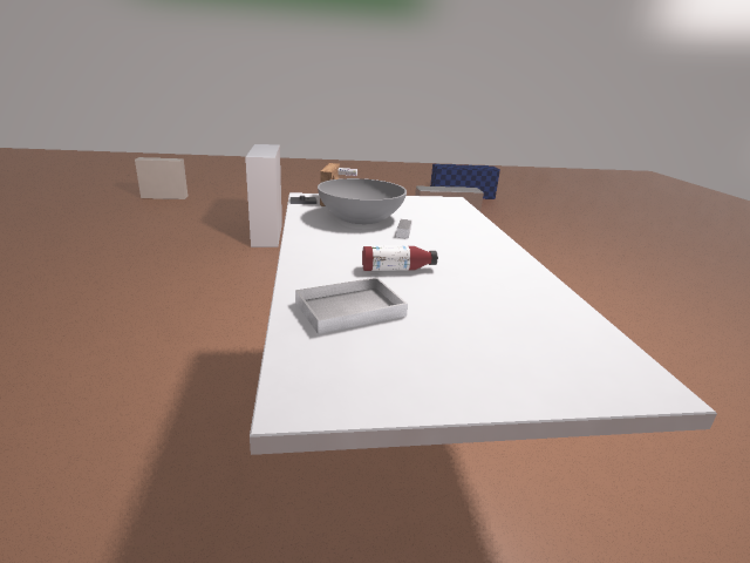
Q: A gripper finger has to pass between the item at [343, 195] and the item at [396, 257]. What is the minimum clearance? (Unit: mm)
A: 218
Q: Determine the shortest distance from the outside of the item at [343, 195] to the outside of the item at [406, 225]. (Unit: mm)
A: 27
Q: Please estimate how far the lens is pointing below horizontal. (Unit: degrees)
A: 25
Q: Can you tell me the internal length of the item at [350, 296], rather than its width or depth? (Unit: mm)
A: 150
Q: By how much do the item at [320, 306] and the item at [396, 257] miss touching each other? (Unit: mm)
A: 62
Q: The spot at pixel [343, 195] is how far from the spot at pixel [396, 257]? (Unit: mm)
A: 474
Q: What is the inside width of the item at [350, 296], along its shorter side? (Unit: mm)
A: 104
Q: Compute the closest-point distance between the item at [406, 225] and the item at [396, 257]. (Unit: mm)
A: 164
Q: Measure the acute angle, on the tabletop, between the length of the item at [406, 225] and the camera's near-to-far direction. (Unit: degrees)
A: 8
